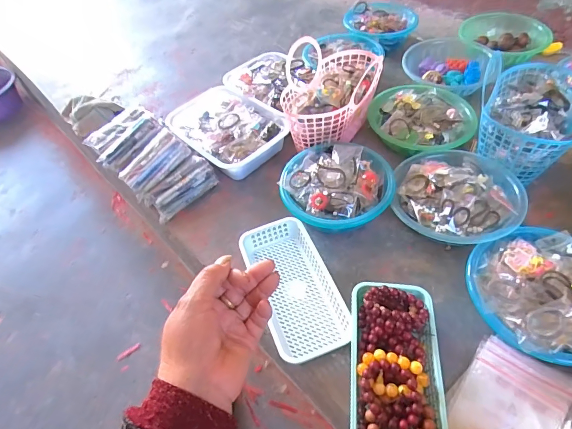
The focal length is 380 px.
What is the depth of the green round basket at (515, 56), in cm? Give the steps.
Endpoints: (457, 35), (553, 35)
Actual size ≈ 27.7 cm
Size in the image = 553 - 457 = 96 px
Distance = focal length * actual size / size in the image = 380 * 27.7 / 96 = 109.6 cm
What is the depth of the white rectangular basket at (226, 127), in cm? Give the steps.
Endpoints: (193, 98), (271, 158)
Actual size ≈ 24.3 cm
Size in the image = sqrt((271 - 193)^2 + (158 - 98)^2) = 98 px
Distance = focal length * actual size / size in the image = 380 * 24.3 / 98 = 94.2 cm
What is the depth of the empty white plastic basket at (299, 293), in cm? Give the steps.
Endpoints: (271, 222), (322, 355)
Actual size ≈ 25.8 cm
Size in the image = sqrt((322 - 271)^2 + (355 - 222)^2) = 142 px
Distance = focal length * actual size / size in the image = 380 * 25.8 / 142 = 69.0 cm
